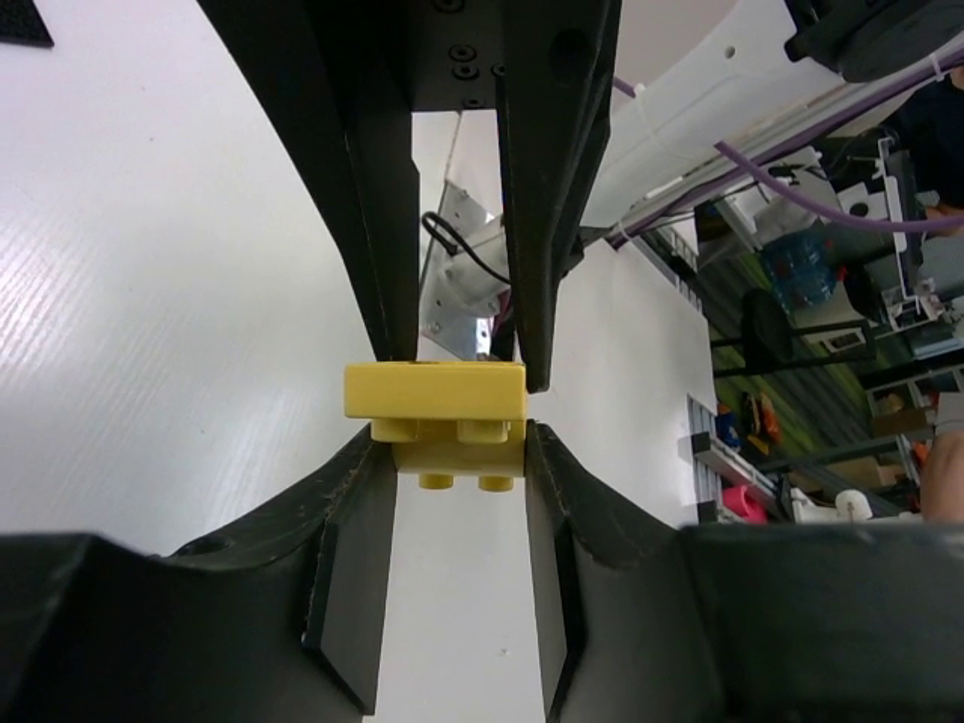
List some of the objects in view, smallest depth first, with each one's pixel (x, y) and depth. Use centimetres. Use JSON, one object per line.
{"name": "black office chair", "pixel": [767, 333], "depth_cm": 214.7}
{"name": "cardboard box", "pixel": [863, 473], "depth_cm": 315.2}
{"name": "cardboard box", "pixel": [904, 420], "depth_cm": 456.6}

